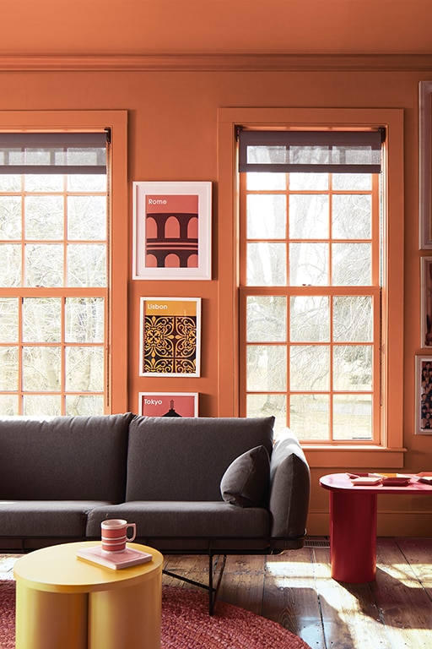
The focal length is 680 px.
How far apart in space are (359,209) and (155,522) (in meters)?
2.81

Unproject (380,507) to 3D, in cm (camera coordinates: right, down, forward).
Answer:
(119, 132, 495)

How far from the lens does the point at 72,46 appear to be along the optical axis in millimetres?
4871

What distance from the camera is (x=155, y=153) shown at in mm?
5023

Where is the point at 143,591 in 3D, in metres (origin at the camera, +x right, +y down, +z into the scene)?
(-0.28, 1.03, 2.63)

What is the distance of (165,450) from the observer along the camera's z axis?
4.19 metres

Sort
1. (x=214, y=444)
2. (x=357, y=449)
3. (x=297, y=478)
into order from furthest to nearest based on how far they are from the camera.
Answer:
1. (x=357, y=449)
2. (x=214, y=444)
3. (x=297, y=478)

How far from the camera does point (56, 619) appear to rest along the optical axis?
258 centimetres

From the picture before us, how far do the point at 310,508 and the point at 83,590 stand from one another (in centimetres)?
269

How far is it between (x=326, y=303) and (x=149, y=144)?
5.78ft

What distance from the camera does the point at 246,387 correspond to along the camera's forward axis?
509cm

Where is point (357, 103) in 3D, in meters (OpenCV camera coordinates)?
(1.03, -1.61, 5.00)

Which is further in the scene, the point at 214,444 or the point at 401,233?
the point at 401,233

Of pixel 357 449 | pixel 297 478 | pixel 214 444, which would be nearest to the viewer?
pixel 297 478

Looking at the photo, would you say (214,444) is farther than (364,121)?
No

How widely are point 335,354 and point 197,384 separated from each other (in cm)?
105

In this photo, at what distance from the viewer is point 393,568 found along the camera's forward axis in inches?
166

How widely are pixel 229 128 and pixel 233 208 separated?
576mm

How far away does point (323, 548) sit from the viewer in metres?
4.64

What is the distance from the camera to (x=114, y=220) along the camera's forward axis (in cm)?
502

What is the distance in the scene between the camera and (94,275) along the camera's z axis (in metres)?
5.15

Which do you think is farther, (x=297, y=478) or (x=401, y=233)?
(x=401, y=233)

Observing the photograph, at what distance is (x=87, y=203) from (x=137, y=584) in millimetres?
3235
